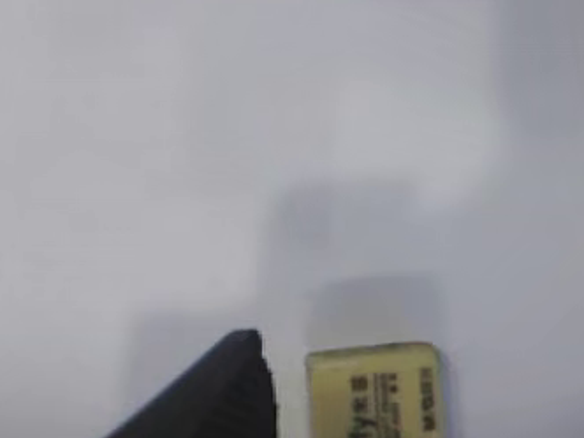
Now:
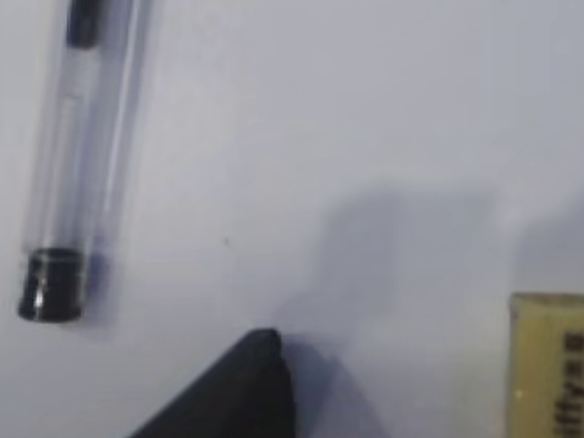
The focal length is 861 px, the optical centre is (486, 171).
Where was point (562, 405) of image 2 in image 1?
[354, 435]
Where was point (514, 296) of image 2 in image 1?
[309, 355]
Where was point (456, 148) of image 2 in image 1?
[255, 238]
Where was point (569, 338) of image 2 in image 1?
[354, 381]
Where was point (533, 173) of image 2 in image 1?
[321, 253]
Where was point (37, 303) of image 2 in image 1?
out of view
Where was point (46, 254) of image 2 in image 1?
out of view
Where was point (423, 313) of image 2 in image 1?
hidden
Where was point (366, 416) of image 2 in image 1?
out of view
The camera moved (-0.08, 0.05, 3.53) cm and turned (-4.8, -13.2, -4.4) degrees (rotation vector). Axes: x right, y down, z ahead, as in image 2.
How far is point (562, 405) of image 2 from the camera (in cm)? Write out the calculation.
Same point in image 1: (354, 435)
Lens distortion: small
With the camera's turn undone = (354, 435) rotated by (4.8, 13.2, 4.4) degrees = (538, 352)
Disparity in y = 352 − 405 = -53 px
Pixels from centre = 352 − 171 = 181 px
Depth = (focal length × move down − pixels from centre × move ahead) / disparity = (861 × 0.05 − 181 × 3.53) / (-53) = (43.05 − 638.93) / (-53) = -595.88 / (-53) = 11.2 cm
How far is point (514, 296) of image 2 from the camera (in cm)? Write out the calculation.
Same point in image 1: (309, 355)
Lens distortion: small
With the camera's turn undone = (309, 355) rotated by (4.8, 13.2, 4.4) degrees = (500, 271)
Disparity in y = 271 − 296 = -25 px
Pixels from centre = 271 − 171 = 100 px
Depth = (focal length × move down − pixels from centre × move ahead) / disparity = (861 × 0.05 − 100 × 3.53) / (-25) = (43.05 − 353) / (-25) = -309.95 / (-25) = 12.4 cm
